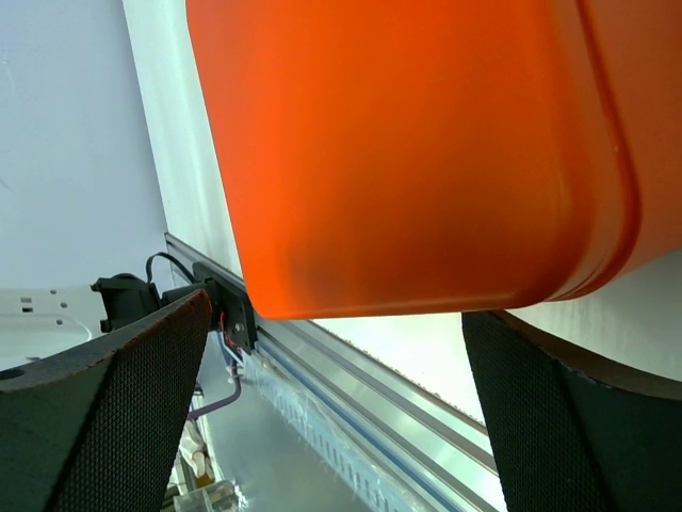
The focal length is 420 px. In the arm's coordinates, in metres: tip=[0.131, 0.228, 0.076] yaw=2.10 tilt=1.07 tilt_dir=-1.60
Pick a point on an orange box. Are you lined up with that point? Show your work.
Orange box: pixel (455, 155)
Going straight down, the gripper lands at: (334, 305)
Offset right in the image ≈ 0.048 m
Offset up in the image ≈ 0.060 m
Image right, in the arm's axes = (cos(yaw), sin(yaw)) = (cos(2.10), sin(2.10)) = (-0.505, 0.863)
Image up, in the arm's axes = (-sin(yaw), cos(yaw)) = (-0.863, -0.505)
Move = offset right * image right + offset up * image up = 0.048 * (-0.505, 0.863) + 0.060 * (-0.863, -0.505) = (-0.076, 0.011) m
Goal = tip + move = (0.131, 0.228) + (-0.076, 0.011) = (0.055, 0.239) m
Length of the move = sqrt((-0.076)^2 + 0.011^2) = 0.077 m
Lined up (within 0.02 m)? 0.077 >= 0.02, so no
